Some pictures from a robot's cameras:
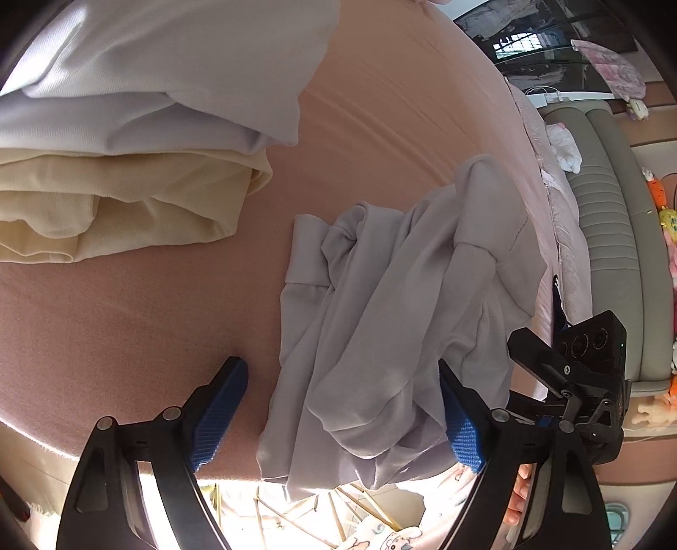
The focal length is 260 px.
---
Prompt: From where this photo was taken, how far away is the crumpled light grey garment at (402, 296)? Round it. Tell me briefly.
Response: Roughly 0.09 m from the viewpoint.

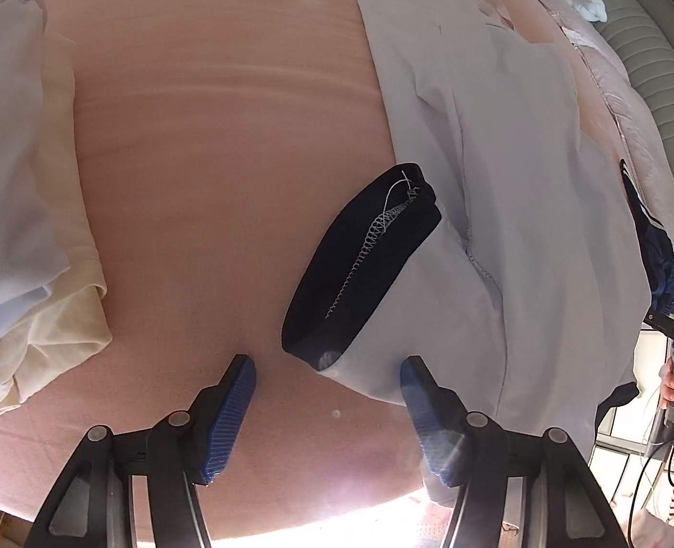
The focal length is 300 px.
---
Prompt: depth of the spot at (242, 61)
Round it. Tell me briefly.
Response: It's about 0.13 m away.

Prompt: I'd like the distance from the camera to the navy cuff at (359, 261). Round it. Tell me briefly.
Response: Its depth is about 0.12 m.

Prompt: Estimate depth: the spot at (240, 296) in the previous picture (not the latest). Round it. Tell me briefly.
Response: The spot at (240, 296) in the previous picture (not the latest) sits about 0.11 m away.

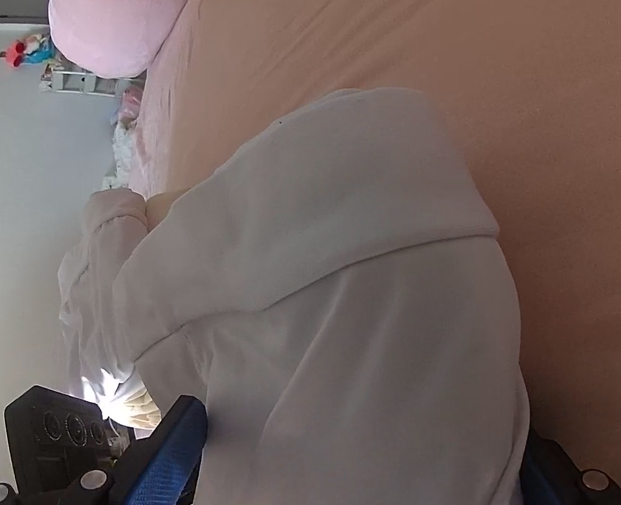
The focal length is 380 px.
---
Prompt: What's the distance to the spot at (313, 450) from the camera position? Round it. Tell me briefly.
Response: Roughly 0.08 m.

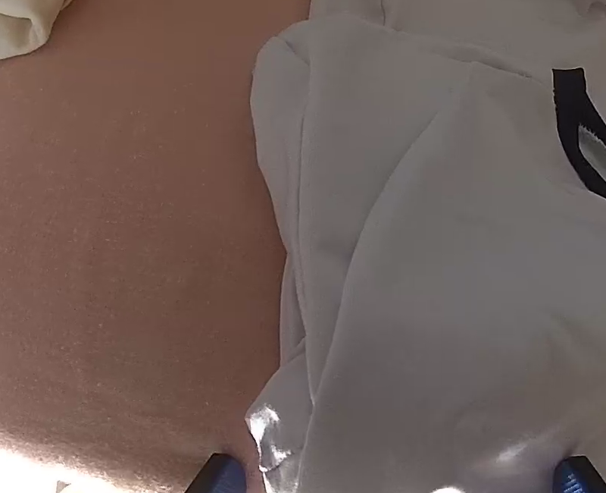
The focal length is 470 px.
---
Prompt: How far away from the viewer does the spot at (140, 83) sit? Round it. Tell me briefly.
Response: The camera is 0.15 m from the spot at (140, 83).

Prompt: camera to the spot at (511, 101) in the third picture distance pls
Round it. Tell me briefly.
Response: 0.11 m from the camera.

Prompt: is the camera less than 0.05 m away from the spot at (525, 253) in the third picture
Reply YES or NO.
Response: NO.

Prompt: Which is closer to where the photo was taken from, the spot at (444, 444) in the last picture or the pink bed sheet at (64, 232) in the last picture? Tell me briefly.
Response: The spot at (444, 444) in the last picture is nearer the lens.

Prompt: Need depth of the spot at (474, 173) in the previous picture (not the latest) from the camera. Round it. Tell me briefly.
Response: Its depth is about 0.13 m.

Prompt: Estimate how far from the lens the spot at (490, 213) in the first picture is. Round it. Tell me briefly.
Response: Depth: 0.08 m.

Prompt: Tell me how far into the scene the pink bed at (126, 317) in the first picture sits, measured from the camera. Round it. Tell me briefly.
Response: Its depth is about 0.08 m.

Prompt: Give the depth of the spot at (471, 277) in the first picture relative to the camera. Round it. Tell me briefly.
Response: Maybe 0.08 m.

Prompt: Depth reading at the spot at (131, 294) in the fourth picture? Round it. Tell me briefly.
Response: That's 0.13 m.

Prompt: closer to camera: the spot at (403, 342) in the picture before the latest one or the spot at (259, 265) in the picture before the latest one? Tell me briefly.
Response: The spot at (403, 342) in the picture before the latest one is in front.

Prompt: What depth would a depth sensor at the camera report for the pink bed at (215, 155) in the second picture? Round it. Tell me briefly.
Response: Around 0.12 m.

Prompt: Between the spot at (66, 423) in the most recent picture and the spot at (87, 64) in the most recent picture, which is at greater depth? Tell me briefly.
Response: The spot at (87, 64) in the most recent picture is further away.

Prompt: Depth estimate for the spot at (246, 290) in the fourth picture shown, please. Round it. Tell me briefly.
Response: It's 0.14 m away.

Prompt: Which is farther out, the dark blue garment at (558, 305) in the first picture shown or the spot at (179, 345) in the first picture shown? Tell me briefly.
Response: The dark blue garment at (558, 305) in the first picture shown is further away.

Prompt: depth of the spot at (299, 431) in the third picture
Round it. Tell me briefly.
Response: Its depth is about 0.08 m.

